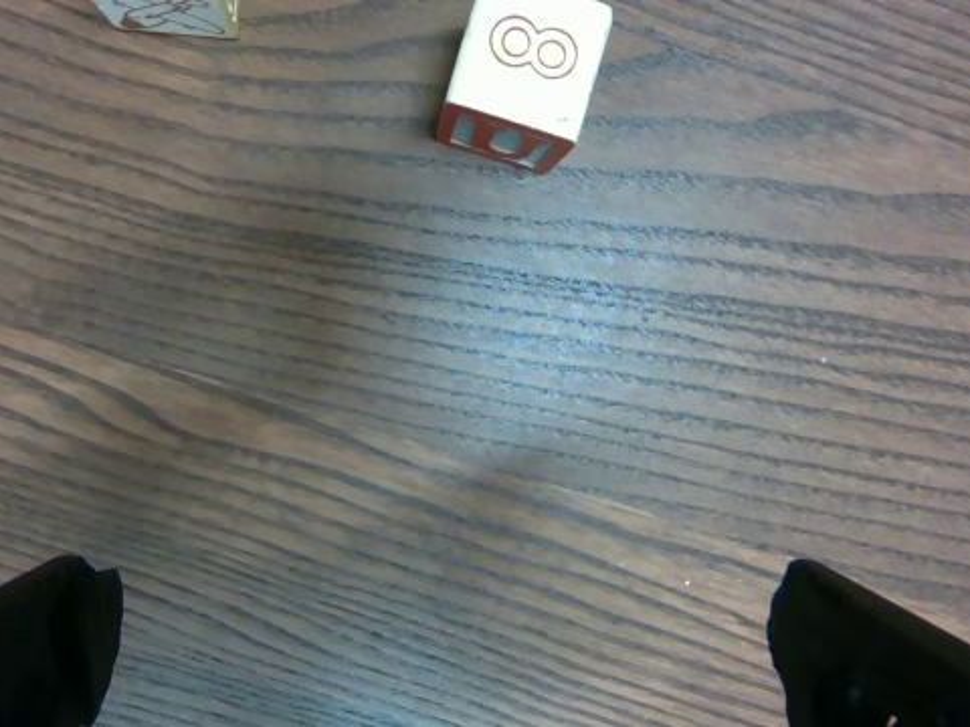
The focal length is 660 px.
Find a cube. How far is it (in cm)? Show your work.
Pixel: (532, 47)
Endpoints: (460, 55), (590, 94)
Span in pixels = √((590 - 460)² + (94 - 55)²) = 136 px
Physical span ≈ 2.9 cm
Depth = focal length × physical span / span in pixels = 660 × 2.9 / 136 = 14.1 cm
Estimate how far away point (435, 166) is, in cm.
17.1
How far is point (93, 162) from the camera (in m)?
0.166
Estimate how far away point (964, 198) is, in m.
0.179
